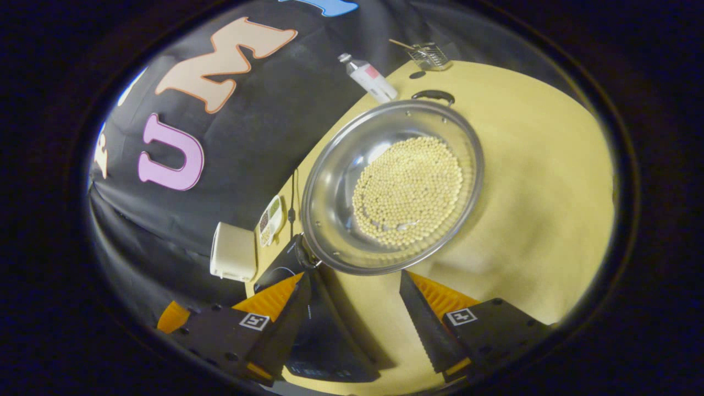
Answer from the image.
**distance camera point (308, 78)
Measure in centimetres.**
From where the picture was taken, point (308, 78) is about 39.2cm away.

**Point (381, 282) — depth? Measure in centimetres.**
Along the camera's viewing axis, point (381, 282) is 20.5cm out.

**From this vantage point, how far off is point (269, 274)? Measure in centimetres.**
Point (269, 274) sits 30.9cm from the camera.

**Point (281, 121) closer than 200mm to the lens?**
no

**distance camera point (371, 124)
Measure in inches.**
The range from the camera to point (371, 124) is 10.2in.

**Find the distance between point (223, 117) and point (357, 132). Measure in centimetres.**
The actual distance between point (223, 117) and point (357, 132) is close to 42.7cm.

